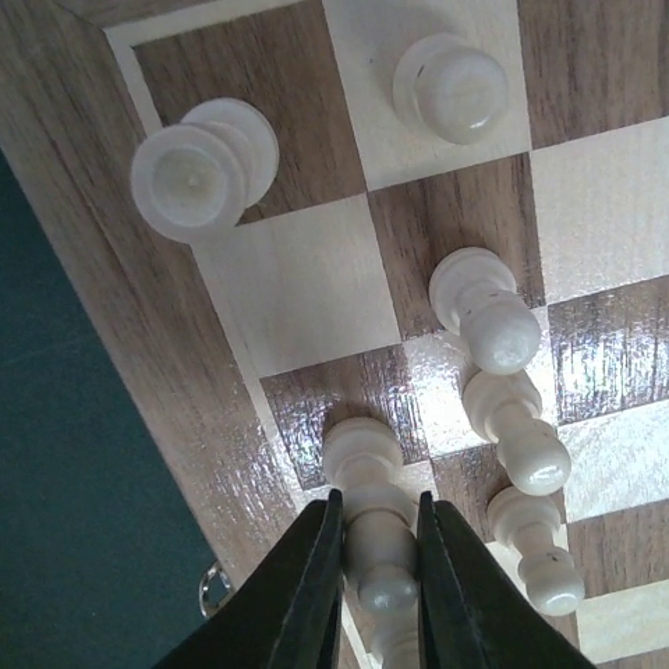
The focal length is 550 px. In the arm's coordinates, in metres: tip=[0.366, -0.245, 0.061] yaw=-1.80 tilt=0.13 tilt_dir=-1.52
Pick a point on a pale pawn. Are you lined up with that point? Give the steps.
Pale pawn: at (523, 521)
Spot straight below the gripper: (382, 526)
Gap right in the picture ≈ 0.034 m
Gap up in the picture ≈ -0.018 m
Picture right, in the arm's axes = (cos(yaw), sin(yaw)) = (cos(-1.80), sin(-1.80)) = (-0.227, -0.974)
Picture up, in the arm's axes = (-sin(yaw), cos(yaw)) = (0.974, -0.227)
Move = gap right × picture right + gap up × picture up = 0.034 × (-0.227, -0.974) + (-0.018) × (0.974, -0.227) = (-0.025, -0.029) m
Target = tip + move = (0.366, -0.245) + (-0.025, -0.029) = (0.341, -0.274) m
Distance to move = √((-0.025)² + (-0.029)²) = 0.038 m
Lined up (within 0.02 m)? 0.038 ≥ 0.02, so no
